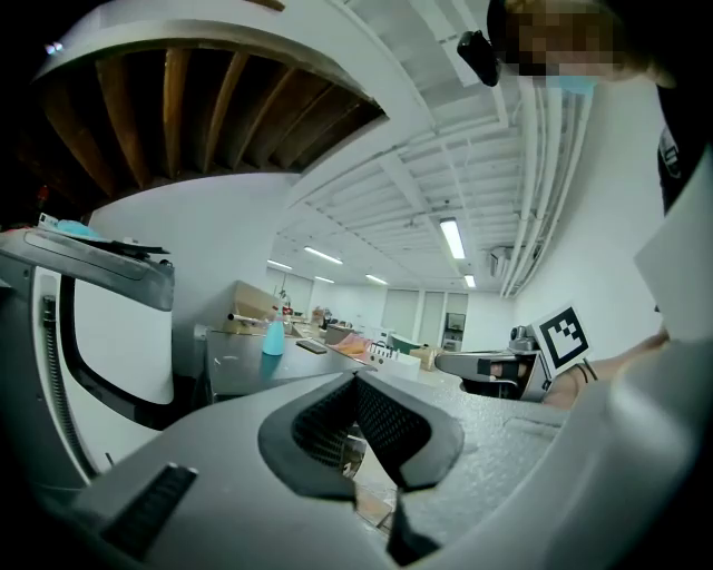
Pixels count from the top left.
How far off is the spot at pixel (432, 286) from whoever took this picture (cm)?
545.7 cm, roughly.
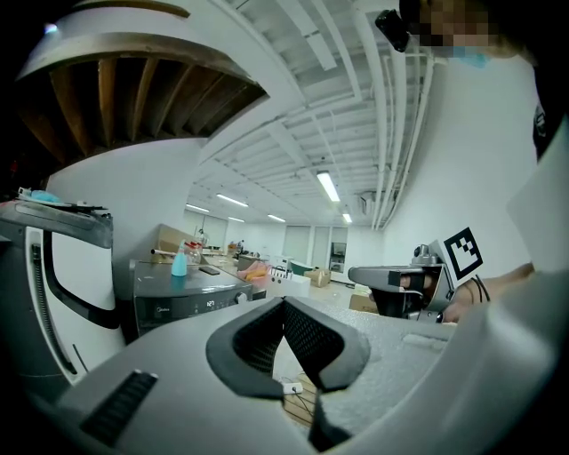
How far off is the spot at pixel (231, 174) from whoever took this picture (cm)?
303.7 cm, roughly.
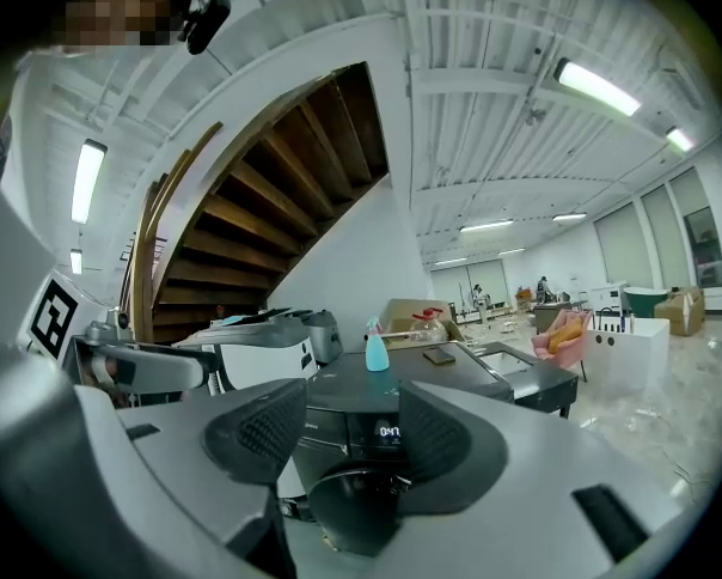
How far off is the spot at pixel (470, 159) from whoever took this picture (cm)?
178.3 cm, roughly.
